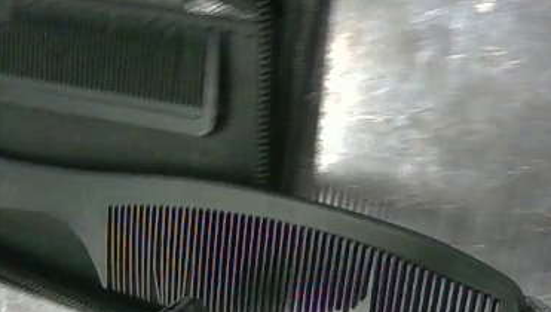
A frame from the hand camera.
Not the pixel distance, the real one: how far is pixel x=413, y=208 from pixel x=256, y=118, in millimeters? 46 millimeters
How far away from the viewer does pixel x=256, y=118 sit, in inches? 7 inches
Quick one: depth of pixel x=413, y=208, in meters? 0.16 meters
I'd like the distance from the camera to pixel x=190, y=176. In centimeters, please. 18 centimeters
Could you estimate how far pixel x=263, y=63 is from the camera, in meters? 0.16 meters
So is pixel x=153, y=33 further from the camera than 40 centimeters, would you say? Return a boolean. false
